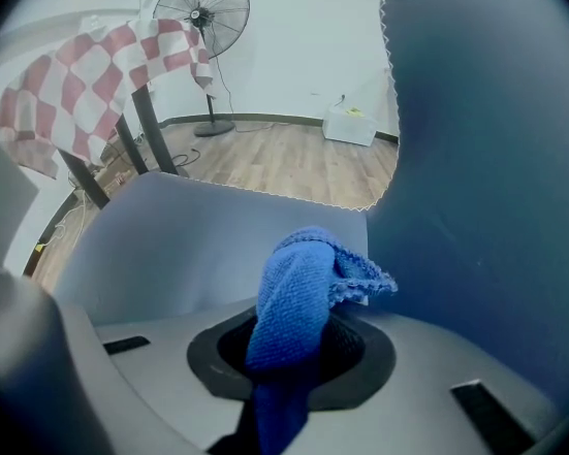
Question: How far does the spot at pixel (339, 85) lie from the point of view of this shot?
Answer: 1108 mm

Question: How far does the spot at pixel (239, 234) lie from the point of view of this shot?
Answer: 162 mm

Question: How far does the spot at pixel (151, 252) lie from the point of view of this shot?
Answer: 144 mm

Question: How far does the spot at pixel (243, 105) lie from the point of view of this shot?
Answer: 1398 mm

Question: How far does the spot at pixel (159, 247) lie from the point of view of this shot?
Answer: 148 mm

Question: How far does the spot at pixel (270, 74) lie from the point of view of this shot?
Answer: 1113 mm

